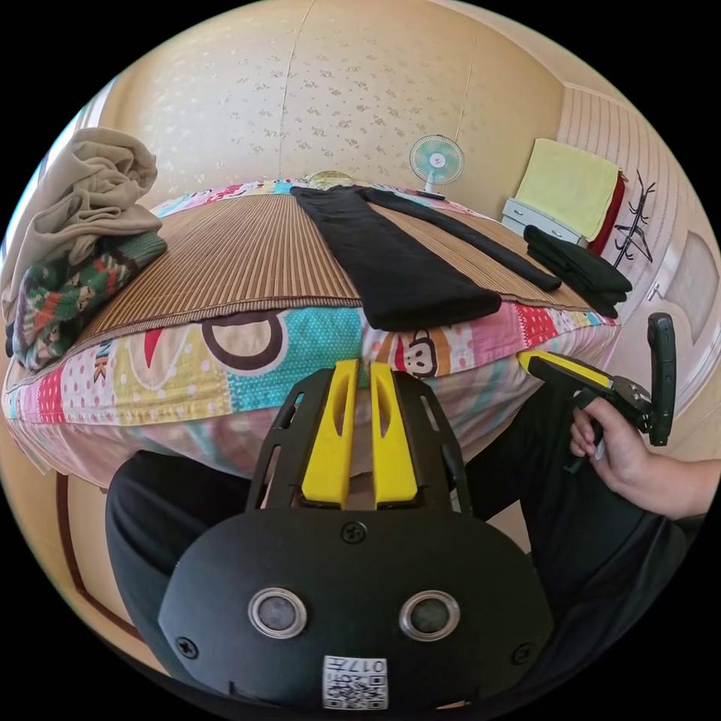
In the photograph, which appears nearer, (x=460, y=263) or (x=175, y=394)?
(x=175, y=394)

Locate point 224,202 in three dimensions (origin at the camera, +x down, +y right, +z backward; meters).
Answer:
(-0.702, -0.587, -0.618)

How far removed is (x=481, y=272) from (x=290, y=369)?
35.1 centimetres

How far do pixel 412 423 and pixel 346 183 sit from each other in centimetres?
154.9

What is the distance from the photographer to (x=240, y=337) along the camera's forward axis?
0.16m

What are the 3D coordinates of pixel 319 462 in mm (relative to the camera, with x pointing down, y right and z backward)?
(33, -15, -70)

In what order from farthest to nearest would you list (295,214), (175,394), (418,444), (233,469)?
1. (295,214)
2. (233,469)
3. (175,394)
4. (418,444)

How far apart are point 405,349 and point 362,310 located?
5.7 cm

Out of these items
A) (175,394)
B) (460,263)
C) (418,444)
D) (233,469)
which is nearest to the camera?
(418,444)

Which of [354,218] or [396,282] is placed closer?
[396,282]

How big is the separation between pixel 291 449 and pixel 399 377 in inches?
2.61

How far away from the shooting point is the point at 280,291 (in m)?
0.20

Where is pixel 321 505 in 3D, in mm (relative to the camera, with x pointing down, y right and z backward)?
(44, -13, -59)

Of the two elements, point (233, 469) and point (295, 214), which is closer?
point (233, 469)

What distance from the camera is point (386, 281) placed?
0.698ft

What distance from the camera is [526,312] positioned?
0.898 feet

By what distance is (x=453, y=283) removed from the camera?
0.22 meters

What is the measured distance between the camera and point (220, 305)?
170 mm

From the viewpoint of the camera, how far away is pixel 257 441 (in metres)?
0.18

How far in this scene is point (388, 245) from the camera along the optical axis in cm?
28.9

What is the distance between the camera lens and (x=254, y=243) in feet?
0.95

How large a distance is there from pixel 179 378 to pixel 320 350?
0.421 ft

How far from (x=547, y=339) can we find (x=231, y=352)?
44.3cm
